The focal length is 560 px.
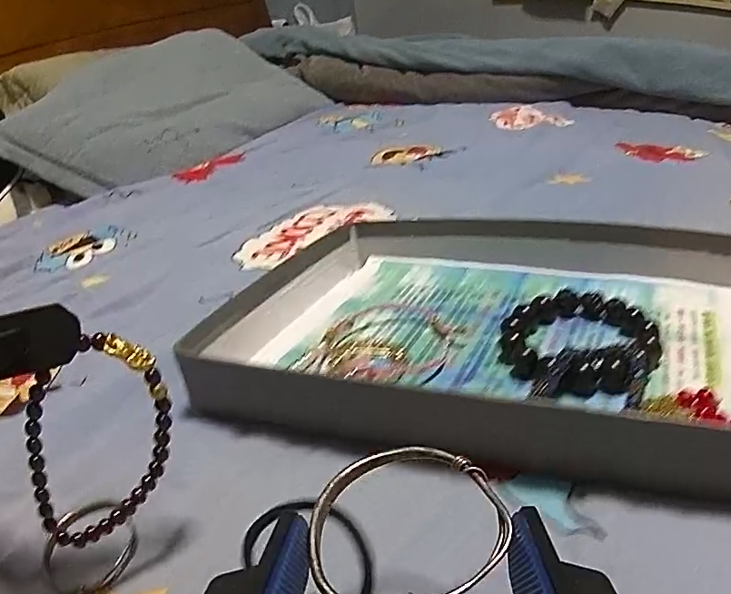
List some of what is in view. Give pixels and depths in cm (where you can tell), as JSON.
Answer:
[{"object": "silver wire bangle", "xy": [411, 535]}, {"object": "black bead bracelet", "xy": [579, 340]}, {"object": "grey tray", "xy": [502, 421], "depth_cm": 18.7}, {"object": "small silver ring", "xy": [84, 562]}, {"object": "black hair tie", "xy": [352, 576]}]

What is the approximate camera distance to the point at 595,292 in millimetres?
293

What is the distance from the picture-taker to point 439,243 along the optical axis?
1.257ft

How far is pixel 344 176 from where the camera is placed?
2.244 feet

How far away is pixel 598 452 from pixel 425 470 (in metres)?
0.067

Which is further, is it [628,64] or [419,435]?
[628,64]

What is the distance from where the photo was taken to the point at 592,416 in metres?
0.168

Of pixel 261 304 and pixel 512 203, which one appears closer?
pixel 261 304

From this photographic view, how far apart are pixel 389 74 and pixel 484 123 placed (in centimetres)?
43.3

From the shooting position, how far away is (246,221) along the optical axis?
0.569 meters

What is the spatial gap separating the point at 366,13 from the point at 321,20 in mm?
329

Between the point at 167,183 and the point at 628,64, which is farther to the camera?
the point at 628,64

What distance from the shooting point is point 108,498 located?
21.9cm

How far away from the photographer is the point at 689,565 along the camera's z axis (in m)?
0.138

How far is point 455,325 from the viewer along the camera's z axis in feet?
1.011

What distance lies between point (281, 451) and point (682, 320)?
221 millimetres

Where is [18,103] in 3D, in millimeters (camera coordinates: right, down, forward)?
(-759, -455, 1009)

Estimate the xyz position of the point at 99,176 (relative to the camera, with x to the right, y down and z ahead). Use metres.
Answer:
(-0.423, -0.205, 0.811)
